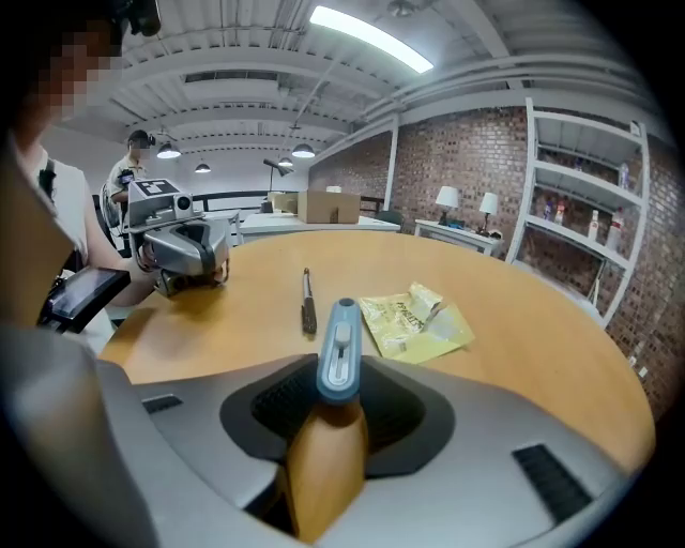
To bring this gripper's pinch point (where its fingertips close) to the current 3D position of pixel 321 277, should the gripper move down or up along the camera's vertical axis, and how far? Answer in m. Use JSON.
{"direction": "up", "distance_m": 0.047}

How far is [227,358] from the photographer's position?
109 mm

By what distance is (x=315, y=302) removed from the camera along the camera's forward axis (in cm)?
19.3

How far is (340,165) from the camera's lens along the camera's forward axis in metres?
3.949

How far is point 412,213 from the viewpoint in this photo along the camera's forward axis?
2.412 metres

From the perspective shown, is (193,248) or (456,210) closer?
(193,248)

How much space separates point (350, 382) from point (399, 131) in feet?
11.230

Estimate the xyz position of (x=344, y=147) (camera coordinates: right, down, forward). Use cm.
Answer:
(14.1, -338.6, 366.9)

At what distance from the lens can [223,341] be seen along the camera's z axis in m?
0.123

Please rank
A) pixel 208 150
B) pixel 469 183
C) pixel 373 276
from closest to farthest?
pixel 373 276 → pixel 469 183 → pixel 208 150

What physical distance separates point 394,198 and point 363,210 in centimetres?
77.2

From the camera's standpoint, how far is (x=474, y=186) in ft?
4.661

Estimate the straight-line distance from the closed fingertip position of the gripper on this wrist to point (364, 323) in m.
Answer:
0.059

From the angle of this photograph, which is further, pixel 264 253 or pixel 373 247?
pixel 373 247

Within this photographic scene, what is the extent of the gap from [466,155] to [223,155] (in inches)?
261.80

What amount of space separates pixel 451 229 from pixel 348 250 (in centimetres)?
126.3

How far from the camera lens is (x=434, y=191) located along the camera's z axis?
197.6 centimetres

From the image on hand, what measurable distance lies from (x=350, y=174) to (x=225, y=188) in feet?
14.423

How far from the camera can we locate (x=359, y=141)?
3.143m

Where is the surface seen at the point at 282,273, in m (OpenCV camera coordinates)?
(-0.093, 0.000, 0.255)

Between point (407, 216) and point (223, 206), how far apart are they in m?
5.060

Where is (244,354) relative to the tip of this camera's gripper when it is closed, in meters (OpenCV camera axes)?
(-0.072, 0.015, 0.009)

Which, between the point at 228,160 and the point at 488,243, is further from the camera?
the point at 228,160

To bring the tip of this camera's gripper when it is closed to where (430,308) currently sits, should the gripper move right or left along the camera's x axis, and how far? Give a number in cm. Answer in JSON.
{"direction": "right", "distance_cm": 10.4}

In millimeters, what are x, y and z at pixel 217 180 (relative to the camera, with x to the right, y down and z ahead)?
(-4194, -3245, 4363)

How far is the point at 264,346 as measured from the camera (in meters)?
0.127

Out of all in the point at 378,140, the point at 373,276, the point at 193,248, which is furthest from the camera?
the point at 378,140
